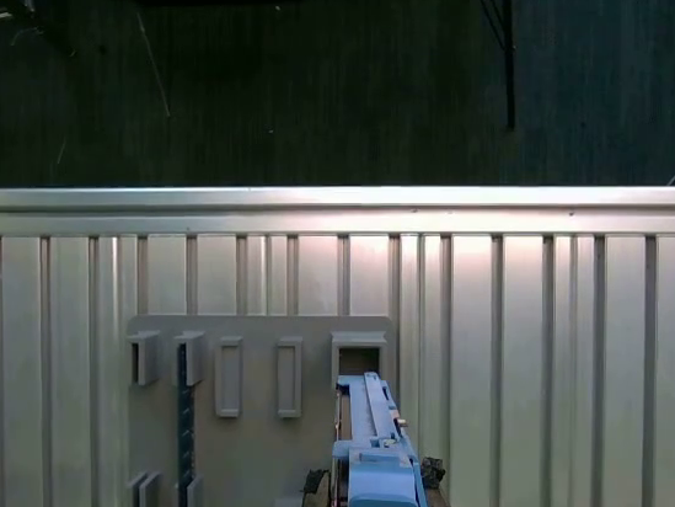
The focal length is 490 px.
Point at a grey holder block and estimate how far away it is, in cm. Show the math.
Location: (228, 356)
Endpoints: (226, 416), (230, 336)
Apparent span = sqrt((230 - 226)^2 + (416 - 336)^2) = 80 px
True span ≈ 6.0 cm
Depth = focal length * true span / apparent span = 490 * 6.0 / 80 = 36.8 cm
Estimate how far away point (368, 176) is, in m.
1.196
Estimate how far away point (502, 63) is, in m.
1.185
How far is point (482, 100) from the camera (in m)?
1.188
